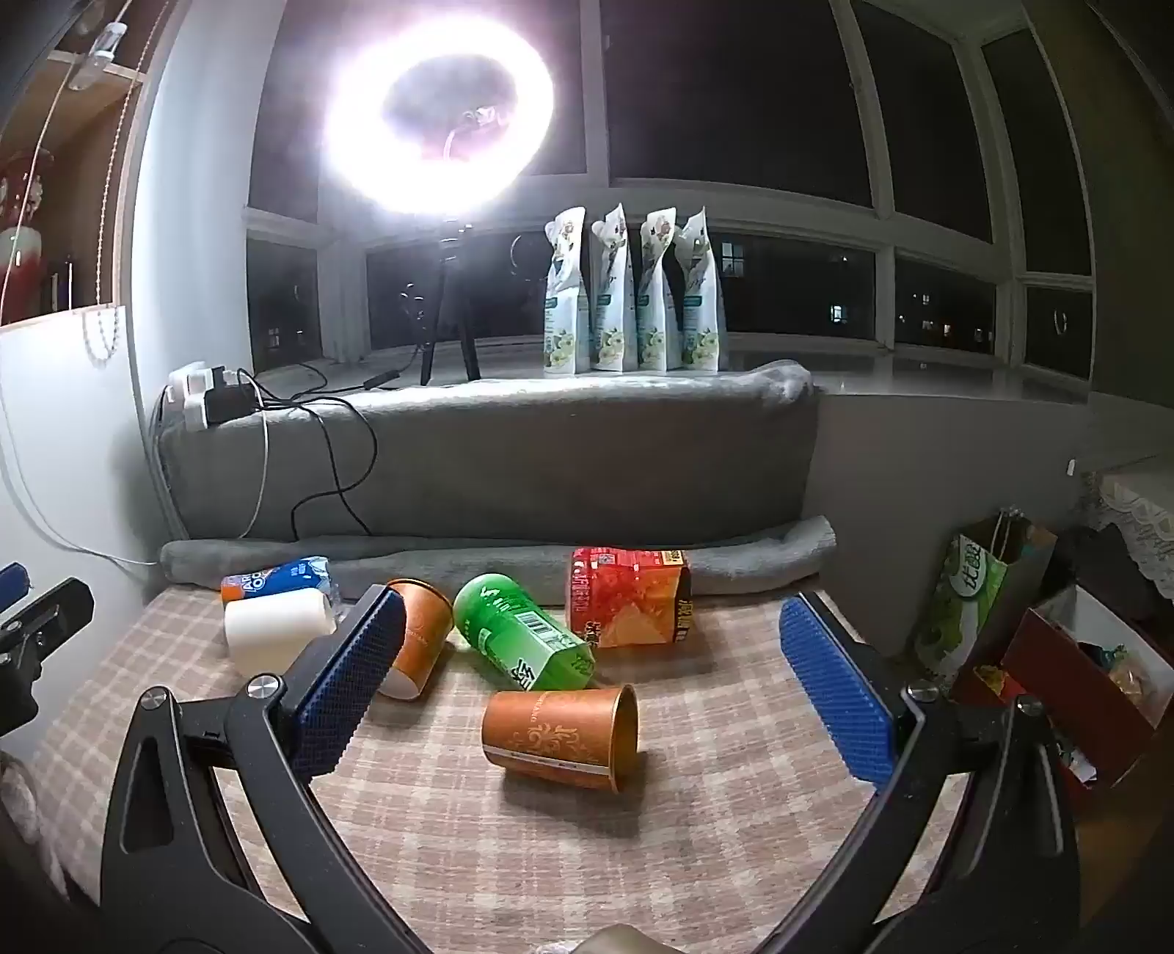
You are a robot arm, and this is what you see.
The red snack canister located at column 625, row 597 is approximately 95 mm in width.
